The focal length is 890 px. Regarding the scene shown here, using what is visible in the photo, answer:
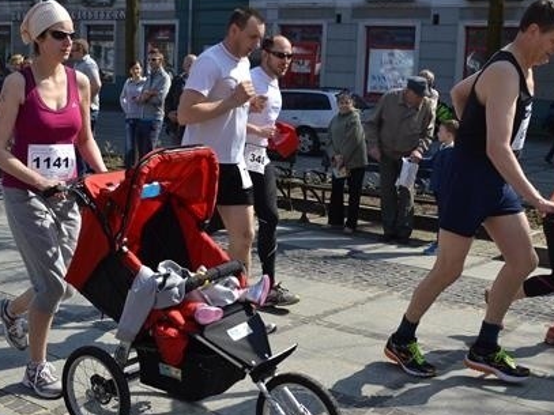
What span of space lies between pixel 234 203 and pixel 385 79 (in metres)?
26.0

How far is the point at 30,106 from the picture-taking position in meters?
4.32

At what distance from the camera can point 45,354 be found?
4.75m

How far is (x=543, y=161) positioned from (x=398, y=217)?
44.3ft

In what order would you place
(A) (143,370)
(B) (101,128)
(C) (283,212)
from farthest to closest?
(B) (101,128) > (C) (283,212) > (A) (143,370)

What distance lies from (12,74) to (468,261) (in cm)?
518

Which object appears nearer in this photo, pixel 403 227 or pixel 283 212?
pixel 403 227

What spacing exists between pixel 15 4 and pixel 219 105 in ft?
130

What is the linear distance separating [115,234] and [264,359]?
87 cm

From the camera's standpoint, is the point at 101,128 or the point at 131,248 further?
the point at 101,128

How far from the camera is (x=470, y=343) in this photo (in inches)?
226

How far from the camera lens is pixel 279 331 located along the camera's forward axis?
584cm

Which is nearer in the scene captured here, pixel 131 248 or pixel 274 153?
pixel 131 248

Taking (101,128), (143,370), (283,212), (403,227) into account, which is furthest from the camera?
(101,128)

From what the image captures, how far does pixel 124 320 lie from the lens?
12.6 feet

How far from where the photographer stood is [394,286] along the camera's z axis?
726 centimetres

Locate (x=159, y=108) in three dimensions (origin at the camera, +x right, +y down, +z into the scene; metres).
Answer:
(-1.72, -1.46, 13.05)

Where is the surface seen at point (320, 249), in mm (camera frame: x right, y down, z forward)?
(427, 414, 8764)

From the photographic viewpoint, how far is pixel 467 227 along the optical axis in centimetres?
476

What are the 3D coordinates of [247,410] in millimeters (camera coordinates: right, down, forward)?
(-150, 1015, 4461)

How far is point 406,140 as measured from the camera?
369 inches

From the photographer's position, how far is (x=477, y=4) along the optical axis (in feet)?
92.6

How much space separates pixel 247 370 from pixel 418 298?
150 centimetres
